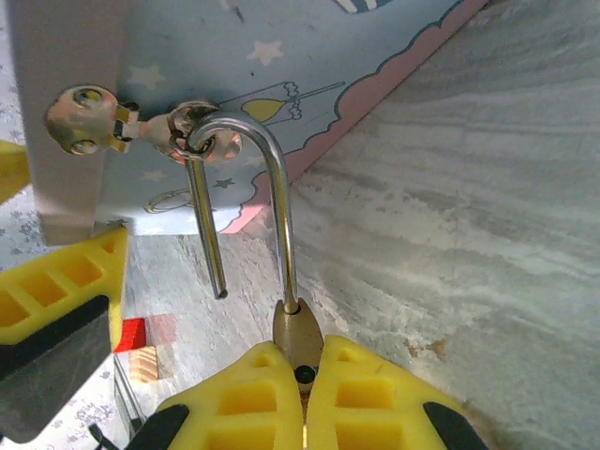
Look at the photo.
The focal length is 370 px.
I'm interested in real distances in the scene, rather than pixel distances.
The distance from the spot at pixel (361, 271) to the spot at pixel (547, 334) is 1.8 inches.
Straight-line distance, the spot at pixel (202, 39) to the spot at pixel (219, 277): 2.5 inches.
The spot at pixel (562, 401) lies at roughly 2.4 inches from the camera.
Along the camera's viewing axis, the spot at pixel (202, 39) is 2.4 inches out.
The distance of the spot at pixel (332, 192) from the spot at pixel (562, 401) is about 2.8 inches.
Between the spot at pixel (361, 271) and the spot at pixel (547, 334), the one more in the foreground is the spot at pixel (547, 334).
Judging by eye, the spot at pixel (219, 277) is 4.1 inches from the camera.
